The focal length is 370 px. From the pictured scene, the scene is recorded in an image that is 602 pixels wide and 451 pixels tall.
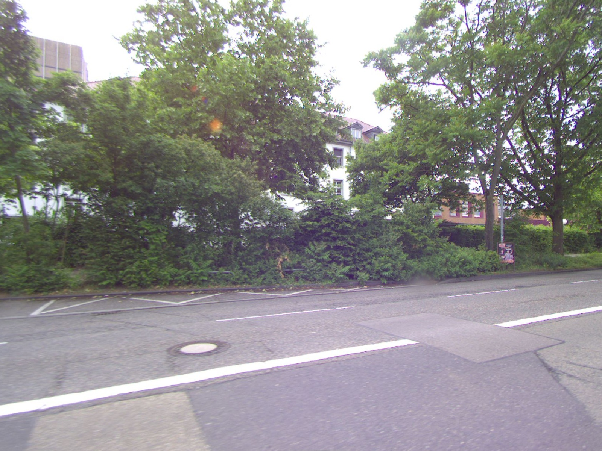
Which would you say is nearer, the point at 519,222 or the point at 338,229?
the point at 338,229

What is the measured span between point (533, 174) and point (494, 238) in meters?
7.22

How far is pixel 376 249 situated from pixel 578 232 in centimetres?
3143

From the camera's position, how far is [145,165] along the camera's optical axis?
34.9 ft

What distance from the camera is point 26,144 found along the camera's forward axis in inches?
396

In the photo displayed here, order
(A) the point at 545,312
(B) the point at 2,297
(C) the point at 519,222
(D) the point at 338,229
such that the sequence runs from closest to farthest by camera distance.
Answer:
(A) the point at 545,312 < (B) the point at 2,297 < (D) the point at 338,229 < (C) the point at 519,222

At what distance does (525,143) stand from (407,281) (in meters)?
14.8

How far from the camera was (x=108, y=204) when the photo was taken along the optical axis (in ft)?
35.7

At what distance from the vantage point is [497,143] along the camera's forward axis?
1709cm

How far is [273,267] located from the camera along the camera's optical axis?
40.5ft

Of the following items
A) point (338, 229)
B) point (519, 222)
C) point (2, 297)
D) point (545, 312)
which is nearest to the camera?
point (545, 312)

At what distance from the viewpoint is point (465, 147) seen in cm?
1726

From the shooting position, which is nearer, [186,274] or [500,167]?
[186,274]

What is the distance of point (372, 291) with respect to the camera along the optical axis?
1067 cm

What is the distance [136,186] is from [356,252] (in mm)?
7560

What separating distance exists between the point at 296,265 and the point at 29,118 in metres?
8.78

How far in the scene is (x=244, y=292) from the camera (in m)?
11.0

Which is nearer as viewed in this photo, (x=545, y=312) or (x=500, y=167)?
(x=545, y=312)

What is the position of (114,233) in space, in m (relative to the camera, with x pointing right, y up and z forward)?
(-5.42, -0.23, 11.14)

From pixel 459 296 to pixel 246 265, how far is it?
6.35 meters

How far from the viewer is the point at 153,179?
11043mm

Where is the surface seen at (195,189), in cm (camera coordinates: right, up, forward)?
(-331, 108, 1195)

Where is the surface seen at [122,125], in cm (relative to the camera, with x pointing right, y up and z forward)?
(-486, 263, 1044)
